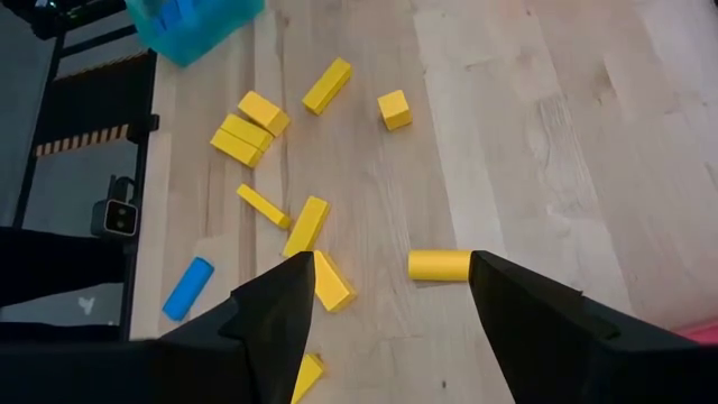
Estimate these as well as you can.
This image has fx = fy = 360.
pixel (359,153) z distance from camera: 43.8 cm.
pixel (116,350) depth: 3.5 cm.
depth at pixel (314,374): 36.4 cm.
3D dist pixel (82,304) to pixel (524,47): 176.9 cm.
true distance pixel (116,350) to pixel (359,153): 41.1 cm.
closer one (pixel (559,150), pixel (82,304)): Pixel (559,150).
